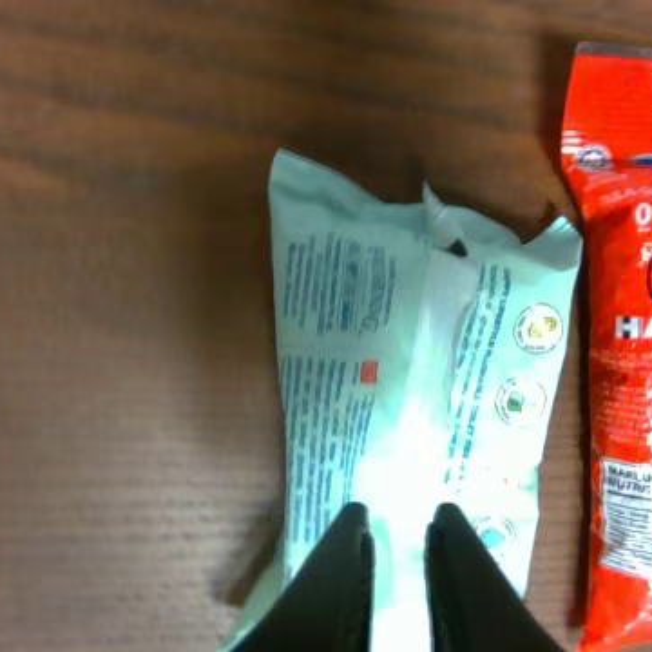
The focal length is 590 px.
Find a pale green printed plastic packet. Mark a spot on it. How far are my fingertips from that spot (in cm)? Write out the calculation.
Where the fingertips would meet: at (388, 534), depth ≈ 9.5 cm
Pale green printed plastic packet: at (422, 305), depth ≈ 13.7 cm
Forward = object depth − fingertip depth = 13.7 − 9.5 = 4.2 cm
Right of the fingertips ≈ 0.8 cm
Down from the fingertips ≈ -3.9 cm
Distance = √(forward² + right² + down²) = √(4.2² + 0.8² + (-3.9)²) = 5.8 cm
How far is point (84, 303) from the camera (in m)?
0.149
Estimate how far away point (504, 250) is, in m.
0.145
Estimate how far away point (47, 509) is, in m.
0.150
